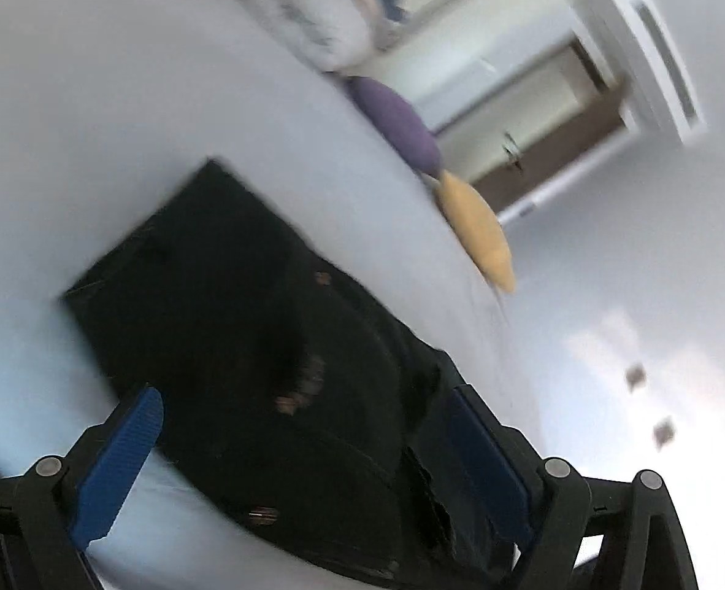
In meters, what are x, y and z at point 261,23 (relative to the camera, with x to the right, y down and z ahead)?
(-0.228, -0.682, 0.750)

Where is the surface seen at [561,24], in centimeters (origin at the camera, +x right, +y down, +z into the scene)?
(161.9, -200.8, 205.5)

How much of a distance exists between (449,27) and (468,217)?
1.609 m

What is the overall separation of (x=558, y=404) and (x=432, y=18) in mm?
2221

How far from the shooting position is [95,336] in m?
0.164

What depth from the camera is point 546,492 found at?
7.1 cm

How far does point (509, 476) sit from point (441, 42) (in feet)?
8.172

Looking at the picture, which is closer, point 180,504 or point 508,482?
point 508,482

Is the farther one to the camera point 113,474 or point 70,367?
point 70,367

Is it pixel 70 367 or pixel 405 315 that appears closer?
pixel 70 367

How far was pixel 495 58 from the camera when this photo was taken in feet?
7.507

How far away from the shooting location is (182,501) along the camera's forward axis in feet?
0.545

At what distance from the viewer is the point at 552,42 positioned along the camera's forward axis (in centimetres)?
216.7

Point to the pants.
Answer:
(251, 354)

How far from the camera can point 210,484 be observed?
0.568ft

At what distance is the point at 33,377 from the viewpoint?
0.128 metres

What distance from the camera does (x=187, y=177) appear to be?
0.301 m

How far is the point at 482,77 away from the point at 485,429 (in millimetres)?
2943
